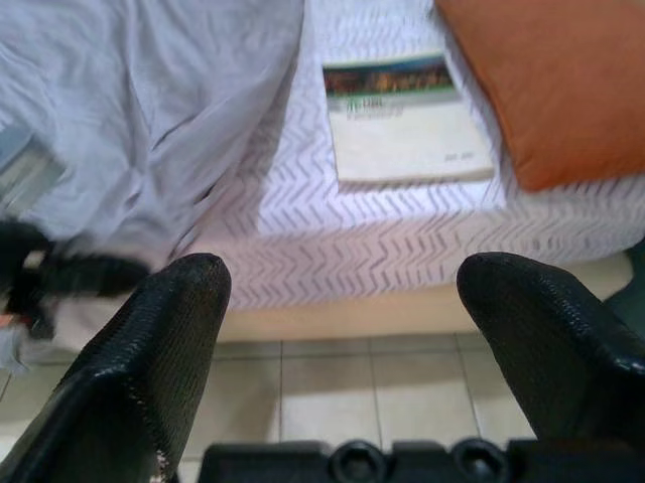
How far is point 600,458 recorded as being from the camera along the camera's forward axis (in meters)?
0.050

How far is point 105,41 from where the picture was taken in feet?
2.268

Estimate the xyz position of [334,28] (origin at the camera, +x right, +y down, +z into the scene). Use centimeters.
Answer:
(1.9, -37.9, 73.3)

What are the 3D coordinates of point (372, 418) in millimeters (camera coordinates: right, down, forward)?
(92, 343, 775)

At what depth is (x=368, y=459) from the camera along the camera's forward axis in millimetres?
53

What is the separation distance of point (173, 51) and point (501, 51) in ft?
1.506

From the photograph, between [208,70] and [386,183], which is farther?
[208,70]

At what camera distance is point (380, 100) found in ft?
1.978

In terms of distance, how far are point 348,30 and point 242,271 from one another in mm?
475

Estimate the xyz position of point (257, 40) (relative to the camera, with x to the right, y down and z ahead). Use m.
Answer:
(-0.111, -0.332, 0.681)

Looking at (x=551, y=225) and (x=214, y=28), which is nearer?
(x=551, y=225)

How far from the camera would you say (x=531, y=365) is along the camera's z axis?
0.250 ft

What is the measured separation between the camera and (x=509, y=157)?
0.525 meters

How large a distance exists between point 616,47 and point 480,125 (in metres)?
0.164

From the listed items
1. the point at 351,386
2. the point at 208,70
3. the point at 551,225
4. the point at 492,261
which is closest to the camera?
the point at 492,261

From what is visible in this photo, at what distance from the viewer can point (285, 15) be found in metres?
0.745

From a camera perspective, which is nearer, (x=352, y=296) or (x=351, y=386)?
(x=352, y=296)

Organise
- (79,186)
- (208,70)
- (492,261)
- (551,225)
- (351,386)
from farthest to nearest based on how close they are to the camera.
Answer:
(351,386), (208,70), (551,225), (79,186), (492,261)

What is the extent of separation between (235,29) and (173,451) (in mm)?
684

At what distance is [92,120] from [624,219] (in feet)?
2.305

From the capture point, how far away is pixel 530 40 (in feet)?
1.672

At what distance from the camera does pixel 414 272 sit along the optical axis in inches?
22.93
